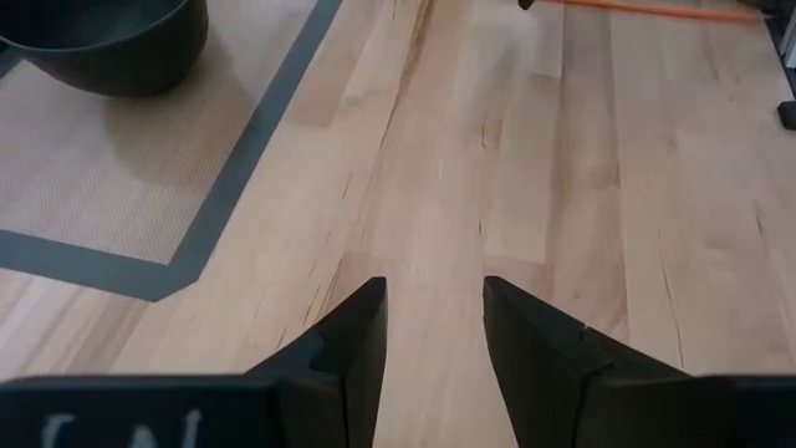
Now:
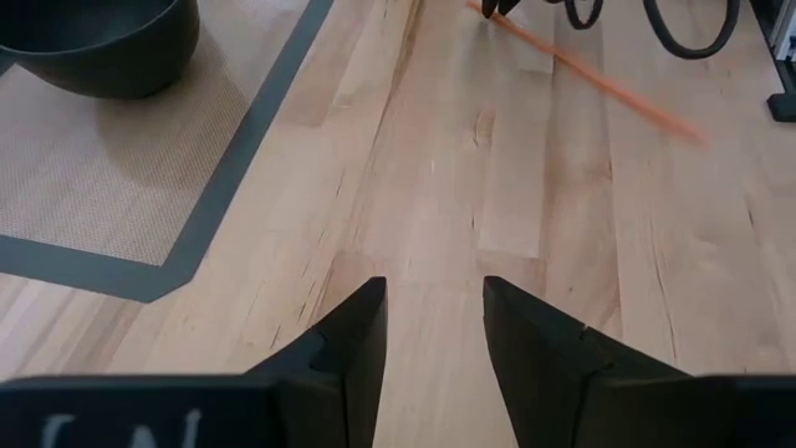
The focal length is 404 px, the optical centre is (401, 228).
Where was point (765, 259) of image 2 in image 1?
[774, 268]
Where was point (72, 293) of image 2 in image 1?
[78, 291]
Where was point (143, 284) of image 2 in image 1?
[149, 282]
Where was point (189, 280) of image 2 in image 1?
[196, 279]
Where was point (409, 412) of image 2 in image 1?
[415, 416]
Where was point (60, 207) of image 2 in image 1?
[66, 204]
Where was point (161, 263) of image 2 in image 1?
[167, 261]
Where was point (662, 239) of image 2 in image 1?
[670, 246]
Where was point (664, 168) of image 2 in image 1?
[673, 175]
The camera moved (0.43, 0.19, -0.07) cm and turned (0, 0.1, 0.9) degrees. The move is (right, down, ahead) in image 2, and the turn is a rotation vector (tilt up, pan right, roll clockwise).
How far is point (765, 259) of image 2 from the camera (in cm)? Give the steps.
Same point in image 1: (774, 268)
Lens distortion: small
Without the rotation = (774, 268) rotated by (0, -0.1, -0.9) degrees = (773, 262)
Parallax in x = 773 - 765 = 8 px, too small to triangulate
Depth by eye ~ 26.5 cm
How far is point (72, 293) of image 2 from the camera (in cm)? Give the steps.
Same point in image 1: (78, 291)
Lens distortion: small
Without the rotation = (78, 291) rotated by (0, -0.1, -0.9) degrees = (78, 296)
Parallax in x = 78 - 72 = 6 px, too small to triangulate
Depth by eye ~ 26.2 cm
